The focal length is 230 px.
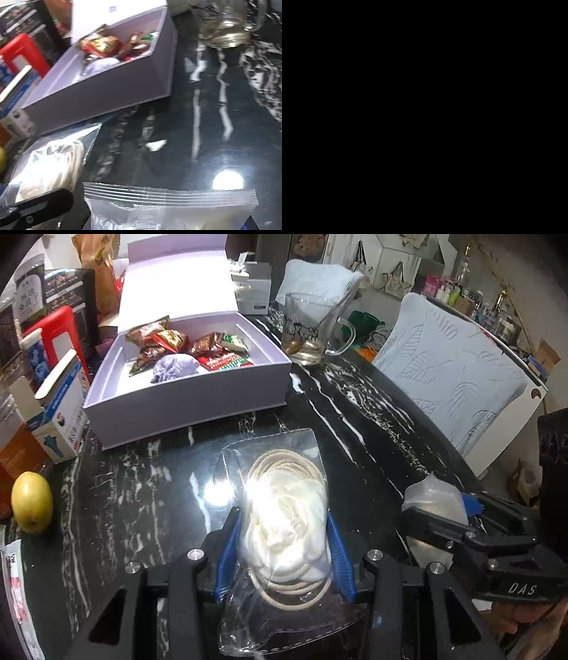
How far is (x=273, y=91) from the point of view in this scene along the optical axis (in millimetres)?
203

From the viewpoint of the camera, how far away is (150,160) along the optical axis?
8.12 inches

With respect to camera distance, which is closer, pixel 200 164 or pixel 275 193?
pixel 275 193

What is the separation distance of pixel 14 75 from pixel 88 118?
0.235 meters

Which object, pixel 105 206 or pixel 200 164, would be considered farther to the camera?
pixel 200 164

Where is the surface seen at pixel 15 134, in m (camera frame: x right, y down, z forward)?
(-0.232, 0.026, 0.374)

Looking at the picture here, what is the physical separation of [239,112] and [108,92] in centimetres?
15.7

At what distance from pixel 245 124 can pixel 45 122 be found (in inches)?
11.11

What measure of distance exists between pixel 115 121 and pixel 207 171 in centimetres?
14.3

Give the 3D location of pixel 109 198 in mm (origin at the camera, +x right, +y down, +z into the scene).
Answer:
(-16, 40, 106)

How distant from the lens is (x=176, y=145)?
20.6cm

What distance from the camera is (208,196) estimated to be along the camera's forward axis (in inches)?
3.82

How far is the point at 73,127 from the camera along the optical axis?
31.9cm

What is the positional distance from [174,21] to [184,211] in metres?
0.475

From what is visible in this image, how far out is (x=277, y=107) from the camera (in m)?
0.186

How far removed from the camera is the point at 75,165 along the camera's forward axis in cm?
16.7

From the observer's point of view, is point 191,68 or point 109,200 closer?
point 109,200

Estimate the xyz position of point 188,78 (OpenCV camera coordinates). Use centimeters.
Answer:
(5.9, -4.7, 28.3)

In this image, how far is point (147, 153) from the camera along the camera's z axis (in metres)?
0.215

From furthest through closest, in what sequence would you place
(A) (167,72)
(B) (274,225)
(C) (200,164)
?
(A) (167,72) → (C) (200,164) → (B) (274,225)

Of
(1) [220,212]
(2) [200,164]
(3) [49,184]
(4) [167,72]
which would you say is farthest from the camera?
(4) [167,72]

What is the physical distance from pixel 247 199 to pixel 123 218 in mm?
59

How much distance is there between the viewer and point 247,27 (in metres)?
0.276
